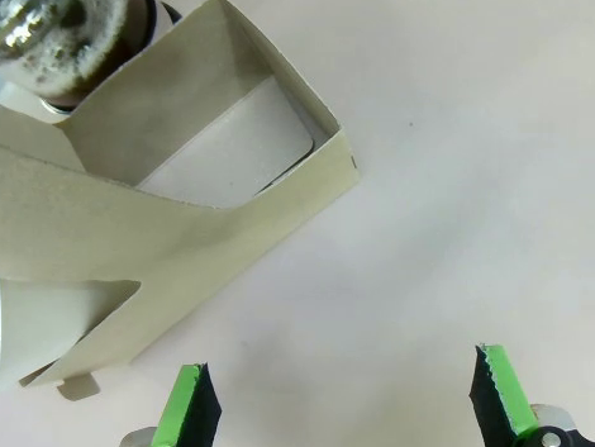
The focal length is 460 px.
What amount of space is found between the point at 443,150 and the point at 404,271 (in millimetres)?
69

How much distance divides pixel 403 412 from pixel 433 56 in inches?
7.83

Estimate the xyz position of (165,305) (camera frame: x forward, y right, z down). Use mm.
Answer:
(221, -67, 40)

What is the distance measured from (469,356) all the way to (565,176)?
0.366 feet

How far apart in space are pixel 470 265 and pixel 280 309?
0.104 meters

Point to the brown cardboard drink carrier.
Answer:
[223,233]

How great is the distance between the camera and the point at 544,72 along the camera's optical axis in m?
0.230

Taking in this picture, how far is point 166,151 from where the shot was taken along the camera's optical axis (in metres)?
0.263

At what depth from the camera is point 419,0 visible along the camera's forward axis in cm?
25.2

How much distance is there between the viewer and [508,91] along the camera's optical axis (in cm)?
23.3

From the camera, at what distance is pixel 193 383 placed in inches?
4.82

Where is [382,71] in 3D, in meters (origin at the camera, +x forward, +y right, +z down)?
(0.250, 0.048, -0.087)

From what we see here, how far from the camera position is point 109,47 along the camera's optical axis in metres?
0.213

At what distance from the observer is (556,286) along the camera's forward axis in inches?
8.41

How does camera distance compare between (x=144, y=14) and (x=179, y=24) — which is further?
(x=144, y=14)

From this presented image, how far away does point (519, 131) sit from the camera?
22.9cm

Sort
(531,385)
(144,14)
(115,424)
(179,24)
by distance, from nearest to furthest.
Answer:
1. (179,24)
2. (531,385)
3. (144,14)
4. (115,424)
